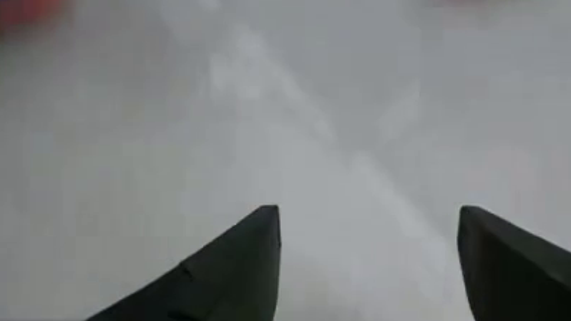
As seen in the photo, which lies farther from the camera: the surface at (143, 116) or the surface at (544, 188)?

surface at (143, 116)

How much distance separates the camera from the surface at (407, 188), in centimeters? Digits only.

31.5

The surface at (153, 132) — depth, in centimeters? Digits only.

34.5

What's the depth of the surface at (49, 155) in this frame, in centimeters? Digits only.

34.6

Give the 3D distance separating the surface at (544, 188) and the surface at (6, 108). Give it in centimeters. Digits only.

39.2

